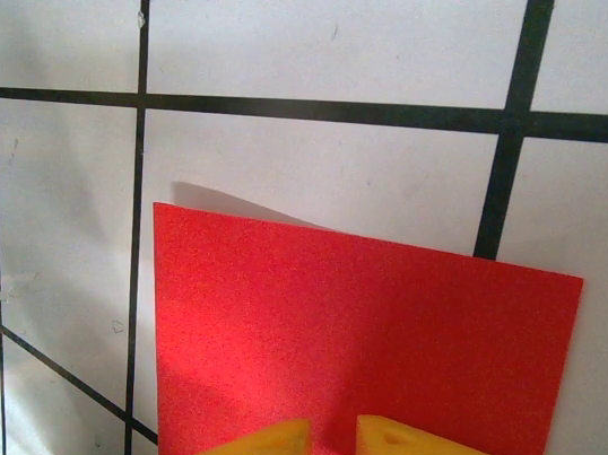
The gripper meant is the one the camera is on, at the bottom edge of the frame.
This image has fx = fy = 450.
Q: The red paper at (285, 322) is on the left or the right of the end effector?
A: left
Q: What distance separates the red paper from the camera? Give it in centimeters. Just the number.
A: 10
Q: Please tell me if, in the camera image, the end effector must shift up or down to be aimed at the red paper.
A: up
